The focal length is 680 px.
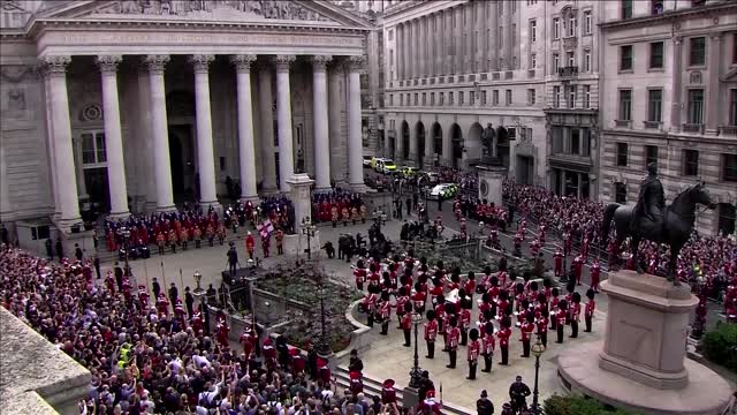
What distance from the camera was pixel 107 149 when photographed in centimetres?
4044

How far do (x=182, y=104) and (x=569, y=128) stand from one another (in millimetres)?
29625

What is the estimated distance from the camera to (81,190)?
44.9 meters

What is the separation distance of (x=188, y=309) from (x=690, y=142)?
3115 centimetres

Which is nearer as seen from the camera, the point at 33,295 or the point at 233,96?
the point at 33,295

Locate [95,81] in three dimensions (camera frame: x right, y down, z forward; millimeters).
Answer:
(-17894, -8250, 44781)

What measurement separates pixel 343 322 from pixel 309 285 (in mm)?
4047

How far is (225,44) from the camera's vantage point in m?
43.2

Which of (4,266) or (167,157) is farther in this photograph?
(167,157)

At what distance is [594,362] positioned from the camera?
61.1ft

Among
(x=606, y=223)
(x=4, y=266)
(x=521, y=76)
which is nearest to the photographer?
(x=606, y=223)

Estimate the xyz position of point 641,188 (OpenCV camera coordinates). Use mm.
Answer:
(6843, -475, 17125)

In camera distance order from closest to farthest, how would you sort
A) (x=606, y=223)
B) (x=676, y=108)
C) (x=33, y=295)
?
(x=606, y=223) → (x=33, y=295) → (x=676, y=108)

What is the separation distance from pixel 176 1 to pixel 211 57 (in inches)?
150

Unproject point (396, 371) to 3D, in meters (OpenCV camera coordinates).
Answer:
(0.87, 5.05, 21.06)

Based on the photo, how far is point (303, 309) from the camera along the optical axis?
79.5 ft

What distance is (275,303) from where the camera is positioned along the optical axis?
24.9m

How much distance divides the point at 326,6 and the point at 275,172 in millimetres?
12825

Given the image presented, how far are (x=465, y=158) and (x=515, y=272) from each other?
42.3 metres

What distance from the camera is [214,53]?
141 feet

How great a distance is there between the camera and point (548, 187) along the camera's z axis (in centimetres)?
5638

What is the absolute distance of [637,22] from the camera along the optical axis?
44.8 meters
